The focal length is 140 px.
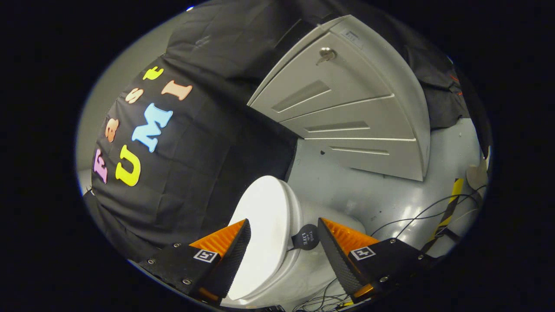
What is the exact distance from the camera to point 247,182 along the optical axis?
105.6cm

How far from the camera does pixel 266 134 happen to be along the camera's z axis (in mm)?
1160

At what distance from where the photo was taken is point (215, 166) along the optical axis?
0.95 m

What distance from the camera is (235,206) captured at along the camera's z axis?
0.99 m

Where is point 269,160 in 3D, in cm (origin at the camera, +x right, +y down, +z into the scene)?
(-10.6, -1.5, 116.2)

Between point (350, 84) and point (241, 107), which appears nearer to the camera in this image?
point (350, 84)

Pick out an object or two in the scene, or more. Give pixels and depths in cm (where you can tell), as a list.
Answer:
- grey cabinet [347,104]: 19.7 cm
- white toilet lid [264,234]
- floor [381,195]: 46.5 cm

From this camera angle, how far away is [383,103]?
0.466 feet

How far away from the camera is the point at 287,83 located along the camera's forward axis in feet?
0.71

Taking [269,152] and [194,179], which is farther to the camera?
[269,152]

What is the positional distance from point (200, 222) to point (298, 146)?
41.80 inches

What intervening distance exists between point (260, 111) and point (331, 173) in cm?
55.1

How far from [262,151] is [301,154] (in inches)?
12.29

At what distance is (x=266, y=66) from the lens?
0.75 meters

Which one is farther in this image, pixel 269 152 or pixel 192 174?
pixel 269 152

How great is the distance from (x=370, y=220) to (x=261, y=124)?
108.1 centimetres

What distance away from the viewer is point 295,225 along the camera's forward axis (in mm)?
216

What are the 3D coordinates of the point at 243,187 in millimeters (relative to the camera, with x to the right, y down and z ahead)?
(-292, 224, 1037)
